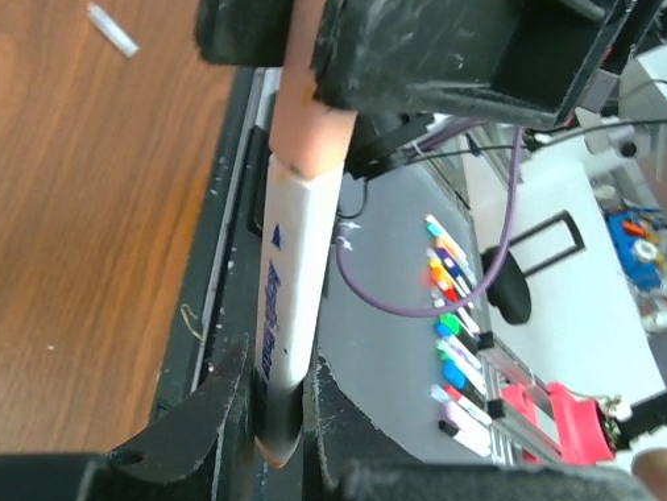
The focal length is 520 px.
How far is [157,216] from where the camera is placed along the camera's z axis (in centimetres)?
36.5

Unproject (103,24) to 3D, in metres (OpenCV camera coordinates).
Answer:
(-0.175, -0.172, 0.385)

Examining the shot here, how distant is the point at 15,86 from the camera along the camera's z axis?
0.305 metres

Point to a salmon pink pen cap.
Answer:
(315, 119)

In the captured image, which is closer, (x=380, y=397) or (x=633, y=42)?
(x=633, y=42)

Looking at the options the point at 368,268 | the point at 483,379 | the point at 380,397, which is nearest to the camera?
the point at 380,397

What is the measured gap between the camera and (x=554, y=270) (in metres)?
2.453

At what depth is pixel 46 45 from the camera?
0.336 m

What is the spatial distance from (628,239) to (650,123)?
6.440 ft

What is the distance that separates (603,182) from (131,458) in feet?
10.118

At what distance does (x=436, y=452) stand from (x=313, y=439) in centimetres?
54.9

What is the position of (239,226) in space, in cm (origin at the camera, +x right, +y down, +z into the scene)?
(-8.1, -2.1, 43.8)

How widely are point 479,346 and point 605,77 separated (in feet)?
2.348

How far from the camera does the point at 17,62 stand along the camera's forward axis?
31.2 cm

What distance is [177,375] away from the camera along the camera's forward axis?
0.339m

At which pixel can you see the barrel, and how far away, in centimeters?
(290, 277), 9.4 centimeters

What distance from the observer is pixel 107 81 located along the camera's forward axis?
37.2 cm

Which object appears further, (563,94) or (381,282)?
(381,282)

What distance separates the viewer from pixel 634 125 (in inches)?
31.53
